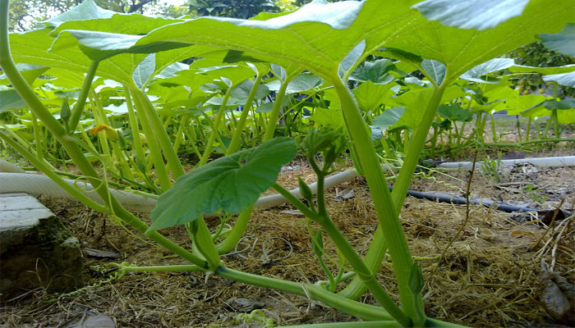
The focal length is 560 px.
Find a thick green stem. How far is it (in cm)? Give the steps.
Position in the image: (381, 198)
Edge pixels: (337, 78), (420, 324)
Size in the image = sqrt((420 - 337)^2 + (324 - 78)^2) = 260 px
Real size: about 29.2 cm
Distance = focal length * real size / size in the image = 560 * 29.2 / 260 = 62.9 cm
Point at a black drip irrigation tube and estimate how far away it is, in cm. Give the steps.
Position in the image: (465, 201)
Edge pixels: (389, 189), (537, 211)
Size in the image = sqrt((537 - 389)^2 + (211 - 189)^2) = 150 px
Real size: about 36.8 cm
Distance = focal length * real size / size in the image = 560 * 36.8 / 150 = 137.4 cm
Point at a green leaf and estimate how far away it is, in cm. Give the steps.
Position in the image: (223, 184)
Edge pixels: (149, 229), (295, 148)
Size in the image = sqrt((295 - 149)^2 + (229 - 148)^2) = 167 px
Real size: about 17.3 cm
Distance = focal length * real size / size in the image = 560 * 17.3 / 167 = 58.0 cm
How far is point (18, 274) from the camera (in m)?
0.911
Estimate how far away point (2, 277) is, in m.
0.898
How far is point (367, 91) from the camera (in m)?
1.253
